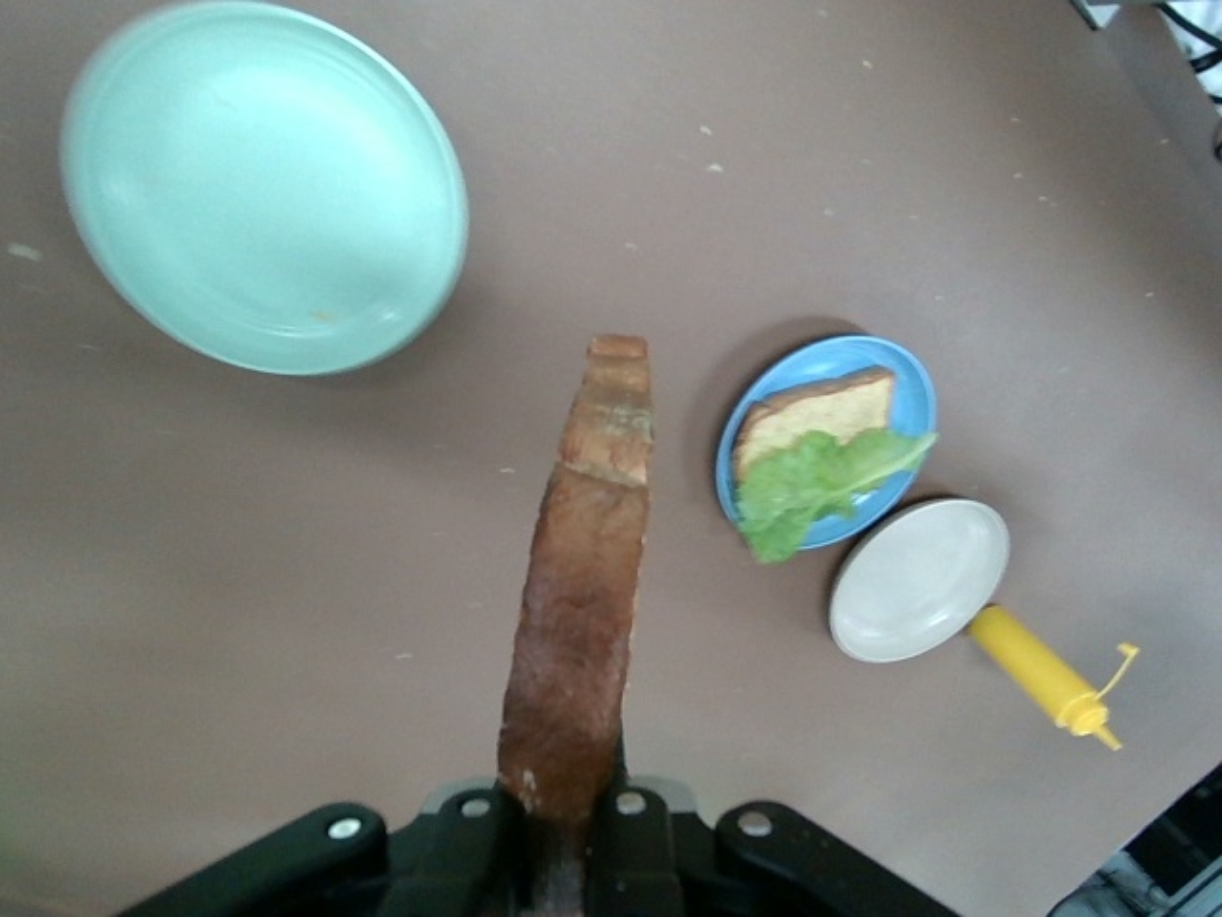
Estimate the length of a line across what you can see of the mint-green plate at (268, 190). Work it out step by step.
Actual span ≈ 19.8 cm
Opposite edges: (167, 331), (359, 42)
Apparent span = √((359 − 167)² + (331 − 42)²) = 347 px
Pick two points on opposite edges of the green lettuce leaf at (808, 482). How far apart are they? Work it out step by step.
Actual span ≈ 15.0 cm
Opposite edges: (739, 530), (889, 428)
Apparent span = √((889 − 739)² + (530 − 428)²) = 181 px
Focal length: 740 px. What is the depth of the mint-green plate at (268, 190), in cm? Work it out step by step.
Depth = focal length × actual span ÷ apparent span = 740 × 19.8 ÷ 347 = 42.2 cm
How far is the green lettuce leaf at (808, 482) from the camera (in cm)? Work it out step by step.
Depth = focal length × actual span ÷ apparent span = 740 × 15.0 ÷ 181 = 61.3 cm
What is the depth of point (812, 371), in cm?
59.4
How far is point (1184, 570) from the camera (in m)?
0.916
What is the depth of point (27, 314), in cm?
42.3
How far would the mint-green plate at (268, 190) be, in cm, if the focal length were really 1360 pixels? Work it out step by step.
Depth = focal length × actual span ÷ apparent span = 1360 × 19.8 ÷ 347 = 77.6 cm
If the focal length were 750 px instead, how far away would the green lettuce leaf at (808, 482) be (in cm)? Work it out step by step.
Depth = focal length × actual span ÷ apparent span = 750 × 15.0 ÷ 181 = 62.2 cm
